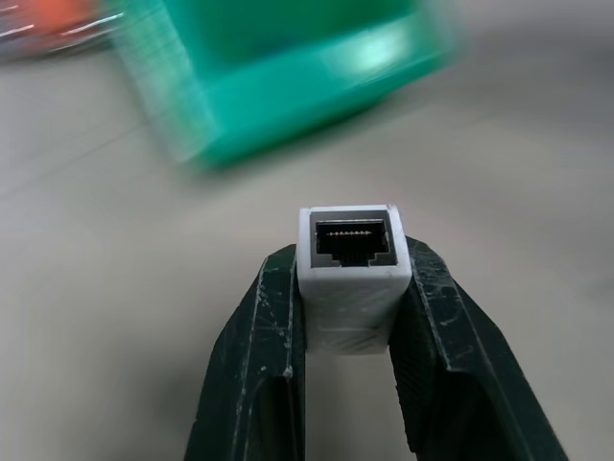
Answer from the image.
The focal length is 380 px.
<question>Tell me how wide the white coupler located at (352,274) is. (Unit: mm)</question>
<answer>21 millimetres</answer>
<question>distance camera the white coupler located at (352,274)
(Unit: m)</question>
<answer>0.070 metres</answer>
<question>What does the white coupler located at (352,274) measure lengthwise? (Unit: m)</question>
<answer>0.033 metres</answer>
